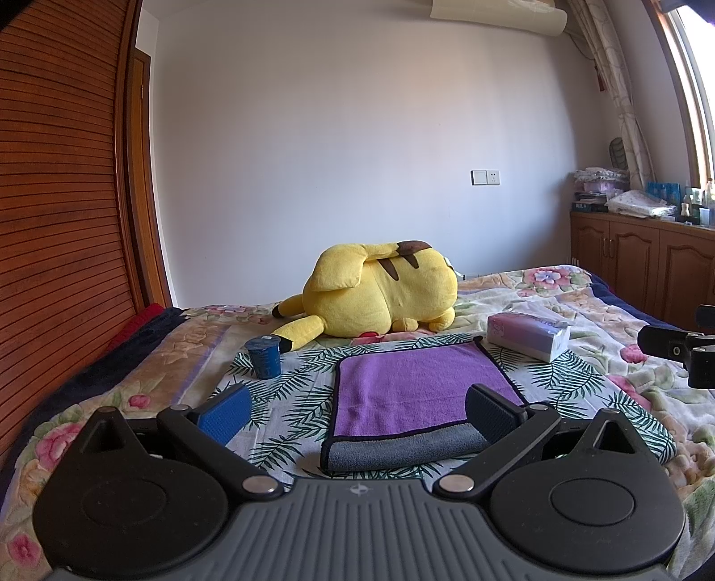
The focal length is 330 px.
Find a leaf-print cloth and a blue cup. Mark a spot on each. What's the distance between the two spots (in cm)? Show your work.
Leaf-print cloth: at (295, 398), depth ≈ 52.1 cm
Blue cup: at (265, 358), depth ≈ 57.5 cm
Gap in the image plane ≈ 8.7 cm
Depth gap = 57.5 - 52.1 = 5.4 cm
Total distance = √(gap in the image plane² + depth gap²) = √(8.7² + 5.4²) = 10.2 cm
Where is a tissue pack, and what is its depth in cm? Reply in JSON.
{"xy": [527, 335], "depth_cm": 56.4}
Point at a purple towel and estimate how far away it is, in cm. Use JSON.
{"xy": [411, 389], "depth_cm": 51.1}
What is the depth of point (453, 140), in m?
1.619
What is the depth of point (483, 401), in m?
0.121
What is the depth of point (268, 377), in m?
0.591
